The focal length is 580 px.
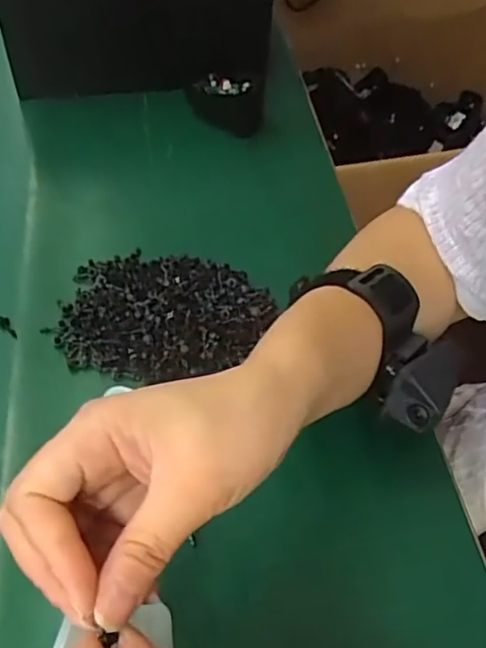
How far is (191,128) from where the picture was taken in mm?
538

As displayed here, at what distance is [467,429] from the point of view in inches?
14.95

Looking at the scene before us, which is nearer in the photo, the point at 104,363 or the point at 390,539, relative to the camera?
the point at 390,539

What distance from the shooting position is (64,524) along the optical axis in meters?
0.191

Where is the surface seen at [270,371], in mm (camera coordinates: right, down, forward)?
(11, 21, 236)

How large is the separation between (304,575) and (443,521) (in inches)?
3.19

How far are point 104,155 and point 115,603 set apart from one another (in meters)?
0.401

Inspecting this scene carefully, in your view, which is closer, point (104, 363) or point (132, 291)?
point (104, 363)

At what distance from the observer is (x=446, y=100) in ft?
3.427

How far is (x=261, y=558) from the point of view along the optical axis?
0.304 meters

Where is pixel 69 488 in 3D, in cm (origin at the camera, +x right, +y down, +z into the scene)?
(-6.0, 5.8, 19.6)

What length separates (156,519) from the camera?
198 millimetres

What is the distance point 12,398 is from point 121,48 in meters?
0.381

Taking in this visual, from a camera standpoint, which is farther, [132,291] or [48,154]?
[48,154]

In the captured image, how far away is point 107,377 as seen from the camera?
360 mm

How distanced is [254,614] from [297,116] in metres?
0.436

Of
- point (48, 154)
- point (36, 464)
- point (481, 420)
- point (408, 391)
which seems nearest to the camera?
point (36, 464)

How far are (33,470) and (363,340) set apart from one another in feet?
0.535

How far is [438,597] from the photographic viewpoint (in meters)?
0.283

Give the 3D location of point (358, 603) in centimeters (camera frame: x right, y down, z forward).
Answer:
(6.2, 15.1, 29.0)

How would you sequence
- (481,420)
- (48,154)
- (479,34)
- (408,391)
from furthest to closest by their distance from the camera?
1. (479,34)
2. (48,154)
3. (481,420)
4. (408,391)

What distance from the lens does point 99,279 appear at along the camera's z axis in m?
0.404

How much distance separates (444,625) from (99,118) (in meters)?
0.477
